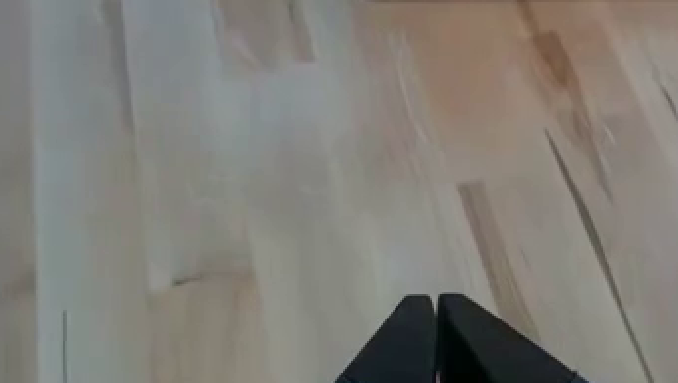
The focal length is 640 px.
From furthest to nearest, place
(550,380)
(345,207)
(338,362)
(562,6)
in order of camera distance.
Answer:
(562,6)
(345,207)
(338,362)
(550,380)

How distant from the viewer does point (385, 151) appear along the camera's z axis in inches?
10.93

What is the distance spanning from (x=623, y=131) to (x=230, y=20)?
0.19m

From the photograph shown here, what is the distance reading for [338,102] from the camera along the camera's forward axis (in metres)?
0.29

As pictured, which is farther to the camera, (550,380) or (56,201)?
(56,201)

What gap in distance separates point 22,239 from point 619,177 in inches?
9.85

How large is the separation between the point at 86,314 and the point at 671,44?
27.6cm

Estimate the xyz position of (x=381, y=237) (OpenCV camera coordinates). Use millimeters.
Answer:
(18, 18, 261)

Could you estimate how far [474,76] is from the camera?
289 mm

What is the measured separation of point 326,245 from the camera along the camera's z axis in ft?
0.86

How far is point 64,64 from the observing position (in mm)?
322

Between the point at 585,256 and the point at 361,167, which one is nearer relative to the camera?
the point at 585,256

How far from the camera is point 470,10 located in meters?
0.31

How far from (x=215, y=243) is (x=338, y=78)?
0.305 ft

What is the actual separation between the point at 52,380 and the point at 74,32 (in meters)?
0.17

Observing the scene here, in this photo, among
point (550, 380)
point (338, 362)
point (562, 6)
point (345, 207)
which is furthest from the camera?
point (562, 6)

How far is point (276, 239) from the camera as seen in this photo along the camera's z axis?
0.873 ft

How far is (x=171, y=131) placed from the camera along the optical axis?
11.67 inches

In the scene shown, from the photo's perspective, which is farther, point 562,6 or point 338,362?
point 562,6

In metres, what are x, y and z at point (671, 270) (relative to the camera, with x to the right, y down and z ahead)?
(0.128, 0.030, 0.238)

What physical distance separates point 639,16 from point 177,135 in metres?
0.22

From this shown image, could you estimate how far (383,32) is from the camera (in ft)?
1.01

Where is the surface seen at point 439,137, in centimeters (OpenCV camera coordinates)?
(4.3, -2.3, 27.7)
